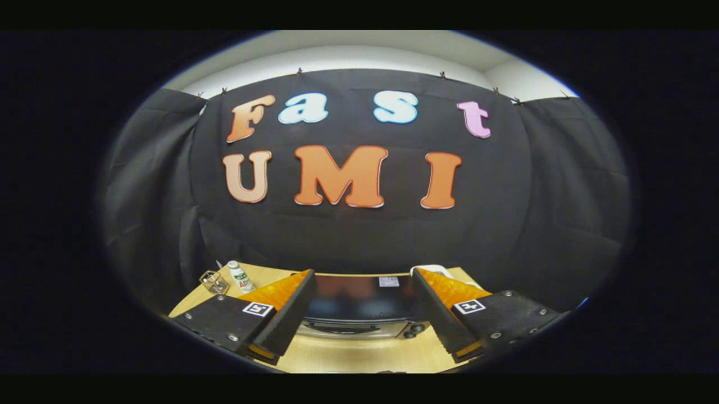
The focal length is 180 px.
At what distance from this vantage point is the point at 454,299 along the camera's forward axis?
0.09 m

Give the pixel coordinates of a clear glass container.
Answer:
(214, 281)

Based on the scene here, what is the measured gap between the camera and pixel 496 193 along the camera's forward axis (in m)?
0.76

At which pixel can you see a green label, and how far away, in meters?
(240, 277), 0.503 meters

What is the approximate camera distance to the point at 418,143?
70.9cm

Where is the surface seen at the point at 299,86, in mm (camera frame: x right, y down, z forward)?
(-305, -669, 633)

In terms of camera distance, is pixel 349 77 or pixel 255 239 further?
pixel 255 239

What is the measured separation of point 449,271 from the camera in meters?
0.81

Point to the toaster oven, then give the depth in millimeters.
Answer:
[362,306], 378 millimeters

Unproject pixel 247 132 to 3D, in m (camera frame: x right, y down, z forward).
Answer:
(-0.580, -0.443, 0.700)

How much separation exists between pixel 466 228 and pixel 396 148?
556 mm

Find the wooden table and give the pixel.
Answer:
[348,356]

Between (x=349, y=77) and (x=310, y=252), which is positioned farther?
(x=310, y=252)

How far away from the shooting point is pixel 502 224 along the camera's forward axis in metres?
0.81

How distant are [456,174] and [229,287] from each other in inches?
47.27

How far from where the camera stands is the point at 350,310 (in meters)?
0.36

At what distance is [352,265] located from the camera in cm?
87.3

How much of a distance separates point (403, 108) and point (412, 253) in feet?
2.53

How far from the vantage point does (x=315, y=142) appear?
2.344 feet

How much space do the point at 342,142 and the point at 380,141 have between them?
0.520 feet
